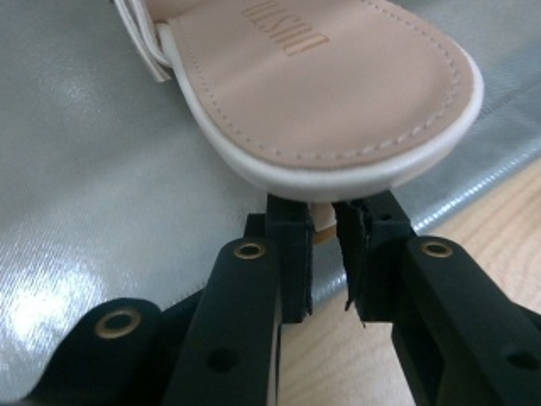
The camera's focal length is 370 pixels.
Operator: Work out how far the shiny grey fabric shelf at (46, 210) is from the camera's viewpoint. Measure in cm.
Robot: 15
Operator: From the camera's point of view, which is nearer: the surface at (293, 379) or the surface at (494, 21)?
Robot: surface at (293, 379)
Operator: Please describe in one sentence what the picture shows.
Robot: The picture shows the two black fingers of a gripper positioned beneath the end of a beige, white-edged shoe, with a shiny grey material and a light wood-patterned surface below.
Operator: In this photo, does the surface at (60, 78) lie less than 40 centimeters from the point the shot was taken from? Yes or no?
Robot: Yes.
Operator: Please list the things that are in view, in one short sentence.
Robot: A beige and white shoe, a black gripper, a shiny grey material and a light wood-patterned surface are in view.
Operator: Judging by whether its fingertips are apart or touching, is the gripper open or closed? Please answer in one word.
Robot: Open
Operator: The surface at (494, 21) and the shiny grey fabric shelf at (46, 210): distance? Measure in cm.
Robot: 21
